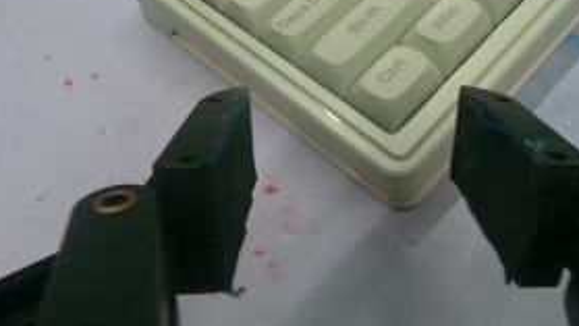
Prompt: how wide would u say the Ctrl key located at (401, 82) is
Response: 0.022 m

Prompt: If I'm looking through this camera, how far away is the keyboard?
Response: 0.136 m

